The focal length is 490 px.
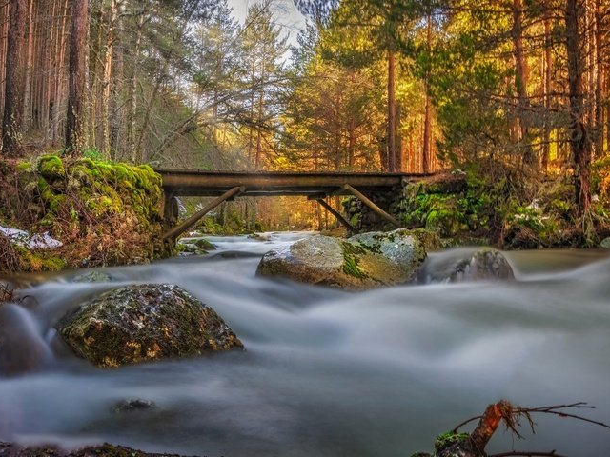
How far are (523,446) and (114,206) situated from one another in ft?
23.5

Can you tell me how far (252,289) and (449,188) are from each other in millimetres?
8467

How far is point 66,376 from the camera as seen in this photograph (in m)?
3.71

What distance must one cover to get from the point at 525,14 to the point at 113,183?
879 centimetres

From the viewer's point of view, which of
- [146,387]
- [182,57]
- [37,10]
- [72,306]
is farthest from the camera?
[37,10]

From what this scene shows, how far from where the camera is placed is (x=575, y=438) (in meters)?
2.64

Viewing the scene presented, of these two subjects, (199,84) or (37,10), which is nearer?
(199,84)

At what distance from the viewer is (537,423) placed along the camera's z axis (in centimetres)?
282

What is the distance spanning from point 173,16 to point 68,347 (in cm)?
1489

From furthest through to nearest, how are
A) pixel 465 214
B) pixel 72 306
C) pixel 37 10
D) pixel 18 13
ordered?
1. pixel 37 10
2. pixel 465 214
3. pixel 18 13
4. pixel 72 306

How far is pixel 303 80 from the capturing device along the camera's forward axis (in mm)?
15631

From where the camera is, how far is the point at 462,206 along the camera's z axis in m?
13.1

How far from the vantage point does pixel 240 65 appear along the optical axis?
1761 centimetres

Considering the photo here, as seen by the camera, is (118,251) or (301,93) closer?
(118,251)

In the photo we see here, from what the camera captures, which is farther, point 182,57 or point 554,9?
point 182,57

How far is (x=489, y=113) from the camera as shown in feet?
32.3

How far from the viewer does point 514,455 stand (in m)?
2.03

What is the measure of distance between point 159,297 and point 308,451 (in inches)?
84.8

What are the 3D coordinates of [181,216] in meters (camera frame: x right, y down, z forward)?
(-5.28, -0.51, 21.06)

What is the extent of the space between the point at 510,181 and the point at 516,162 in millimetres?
874

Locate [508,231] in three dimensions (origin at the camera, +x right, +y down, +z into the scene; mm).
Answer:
(4860, 79, 11394)

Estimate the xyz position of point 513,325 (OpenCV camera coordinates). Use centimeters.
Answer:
(223, 103, 510)

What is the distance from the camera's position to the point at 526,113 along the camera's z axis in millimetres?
9380
